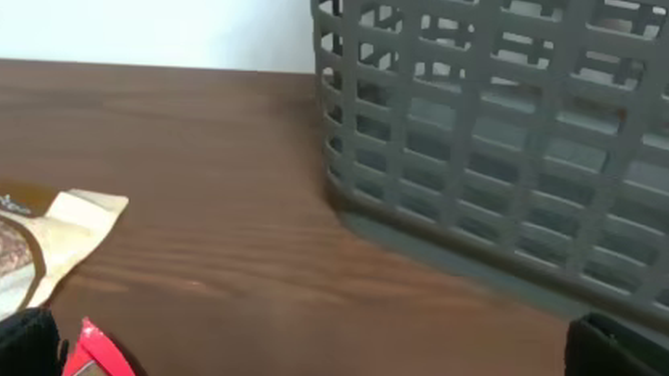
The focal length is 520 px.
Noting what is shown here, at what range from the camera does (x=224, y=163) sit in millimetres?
446

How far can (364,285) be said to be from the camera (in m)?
0.340

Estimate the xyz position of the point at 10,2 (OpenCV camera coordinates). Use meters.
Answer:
(-0.373, -0.213, 0.569)

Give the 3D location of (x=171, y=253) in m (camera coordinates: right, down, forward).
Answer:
(-0.110, 0.044, 0.351)

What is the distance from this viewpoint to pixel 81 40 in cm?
59.6

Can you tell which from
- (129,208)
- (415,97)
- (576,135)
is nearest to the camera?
(576,135)

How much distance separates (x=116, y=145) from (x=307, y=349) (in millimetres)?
271

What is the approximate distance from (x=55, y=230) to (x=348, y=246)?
0.196 meters

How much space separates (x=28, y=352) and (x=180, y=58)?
22.56 inches

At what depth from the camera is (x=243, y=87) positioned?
1.878ft

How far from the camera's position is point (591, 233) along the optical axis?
279 mm

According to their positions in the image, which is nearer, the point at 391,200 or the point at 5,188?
the point at 391,200

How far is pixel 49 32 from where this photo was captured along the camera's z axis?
0.590 metres

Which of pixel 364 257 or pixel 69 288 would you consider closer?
pixel 69 288

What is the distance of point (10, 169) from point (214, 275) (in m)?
0.214

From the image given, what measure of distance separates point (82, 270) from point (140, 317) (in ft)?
0.193

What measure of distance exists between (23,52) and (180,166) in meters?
0.330

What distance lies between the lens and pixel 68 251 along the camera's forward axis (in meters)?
0.332

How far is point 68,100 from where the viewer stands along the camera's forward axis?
1.710 ft

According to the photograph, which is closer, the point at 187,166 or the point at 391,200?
the point at 391,200

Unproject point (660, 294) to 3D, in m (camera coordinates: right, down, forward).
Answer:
(0.175, 0.057, 0.290)

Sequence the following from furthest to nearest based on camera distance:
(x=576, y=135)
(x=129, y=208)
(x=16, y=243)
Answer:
(x=129, y=208) → (x=16, y=243) → (x=576, y=135)

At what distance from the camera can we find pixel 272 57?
61.2cm
